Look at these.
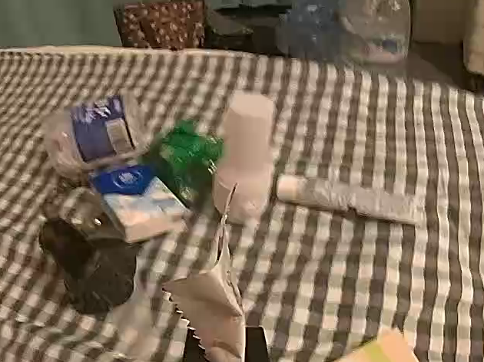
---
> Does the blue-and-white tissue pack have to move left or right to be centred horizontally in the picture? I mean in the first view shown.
Right
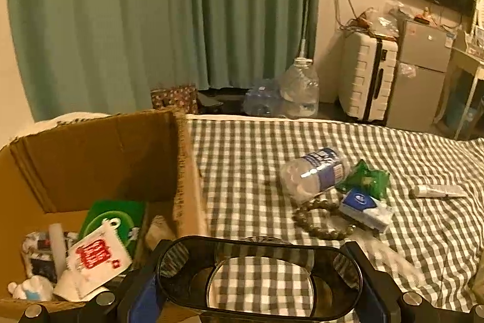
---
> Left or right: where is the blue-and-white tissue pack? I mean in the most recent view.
Right
